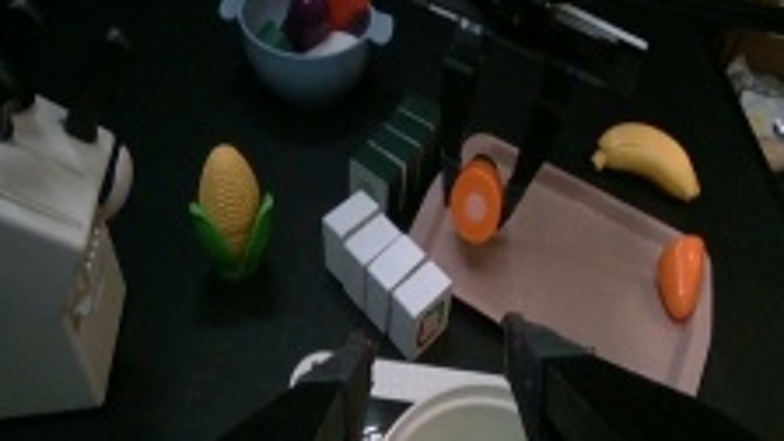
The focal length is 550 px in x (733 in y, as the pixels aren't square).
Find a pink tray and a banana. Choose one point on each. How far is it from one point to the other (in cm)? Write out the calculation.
Pink tray: at (575, 260), depth ≈ 47.1 cm
Banana: at (638, 148), depth ≈ 52.4 cm
Gap in the image plane ≈ 11.0 cm
Depth gap = 52.4 - 47.1 = 5.3 cm
Straight-line distance = √(gap in the image plane² + depth gap²) = √(11.0² + 5.3²) = 12.2 cm
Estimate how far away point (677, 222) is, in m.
0.519
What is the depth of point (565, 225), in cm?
49.3
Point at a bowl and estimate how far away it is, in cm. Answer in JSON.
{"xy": [313, 78], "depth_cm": 50.2}
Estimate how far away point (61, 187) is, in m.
0.285
